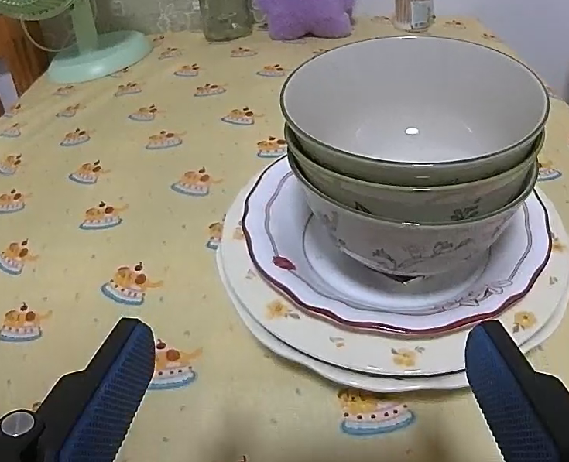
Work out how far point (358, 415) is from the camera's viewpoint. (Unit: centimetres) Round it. 23 cm
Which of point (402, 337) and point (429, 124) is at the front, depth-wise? Point (402, 337)
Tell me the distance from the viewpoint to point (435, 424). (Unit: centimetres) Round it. 22 cm
